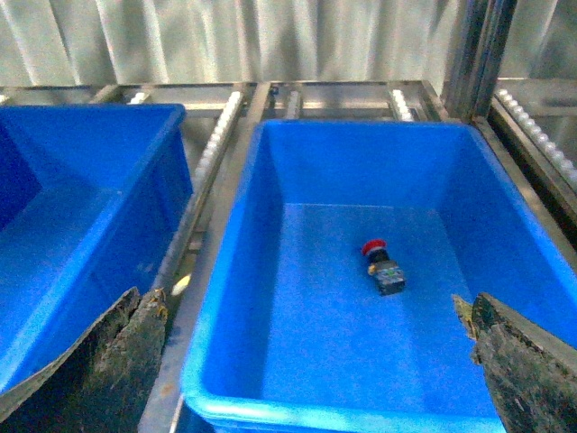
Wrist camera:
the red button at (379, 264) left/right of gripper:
Right.
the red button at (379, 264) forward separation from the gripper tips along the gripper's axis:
0.341 m.
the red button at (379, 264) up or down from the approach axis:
Down.
